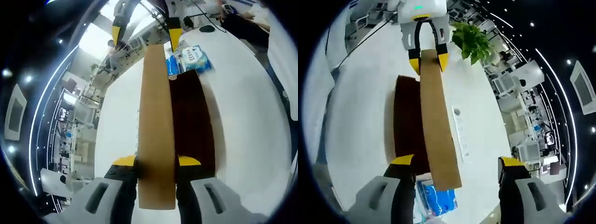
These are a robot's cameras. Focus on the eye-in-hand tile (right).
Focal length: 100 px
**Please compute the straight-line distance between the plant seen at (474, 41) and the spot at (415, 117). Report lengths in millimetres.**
My estimate is 570 mm.

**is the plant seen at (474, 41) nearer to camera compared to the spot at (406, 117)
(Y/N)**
N.

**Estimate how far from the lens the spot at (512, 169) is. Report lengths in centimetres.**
Estimated at 6.9 cm.

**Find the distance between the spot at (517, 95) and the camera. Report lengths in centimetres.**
I'd say 235.3 cm.

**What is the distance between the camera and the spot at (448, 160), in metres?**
About 0.121 m.

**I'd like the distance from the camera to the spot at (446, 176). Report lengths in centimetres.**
It's about 11.2 cm away.

